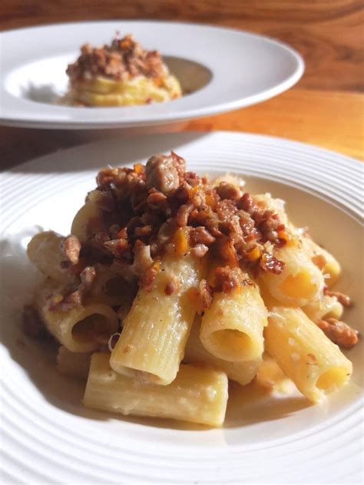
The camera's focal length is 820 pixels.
How wide does the rigatoni tube near (159, 399) measure? Roughly is fine.
2 centimetres

I want to know how far the minced pork topping near (117, 61) is from the ground meat ragu near (158, 223). Roughly is fine.
22 centimetres

In person, which is bigger, the ground meat ragu near (158, 223) or the rigatoni tube near (159, 399)?
the ground meat ragu

Which is nearer in depth, the ground meat ragu near (158, 223) or the minced pork topping near (117, 61)?
the ground meat ragu

How long do you think the minced pork topping near (117, 61) is? Roughly is fine.
6 centimetres

